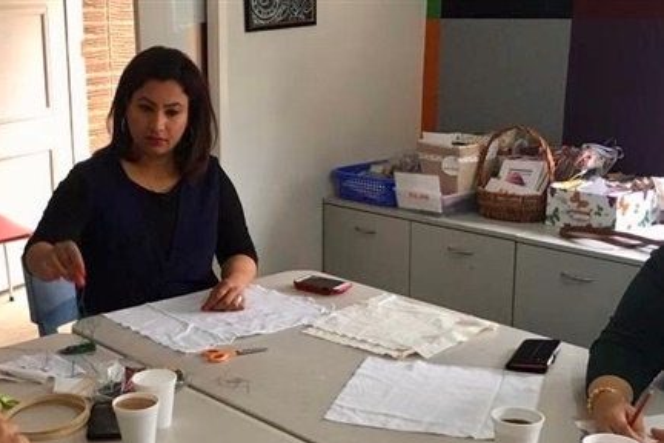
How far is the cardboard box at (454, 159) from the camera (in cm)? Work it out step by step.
Edge pixels: (417, 143), (484, 142)
Physical size ≈ 24.2 cm
Apparent size = √((484 − 417)² + (143 − 142)²) = 67 px
Focal length ≈ 980 px
Distance from the camera = focal length × physical size ÷ apparent size = 980 × 24.2 ÷ 67 = 354.0 cm
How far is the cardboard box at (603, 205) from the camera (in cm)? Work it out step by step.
Edge pixels: (546, 202), (660, 206)
Physical size ≈ 37.3 cm
Apparent size = √((660 − 546)² + (206 − 202)²) = 114 px
Distance from the camera = focal length × physical size ÷ apparent size = 980 × 37.3 ÷ 114 = 320.6 cm
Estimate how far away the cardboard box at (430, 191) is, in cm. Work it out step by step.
Edge pixels: (394, 189), (473, 199)
Physical size ≈ 28.9 cm
Apparent size = √((473 − 394)² + (199 − 189)²) = 80 px
Distance from the camera = focal length × physical size ÷ apparent size = 980 × 28.9 ÷ 80 = 354.0 cm
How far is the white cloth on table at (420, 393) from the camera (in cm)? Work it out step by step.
Edge pixels: (344, 386), (536, 408)
Physical size ≈ 35.1 cm
Apparent size = √((536 − 344)² + (408 − 386)²) = 193 px
Distance from the camera = focal length × physical size ÷ apparent size = 980 × 35.1 ÷ 193 = 178.2 cm
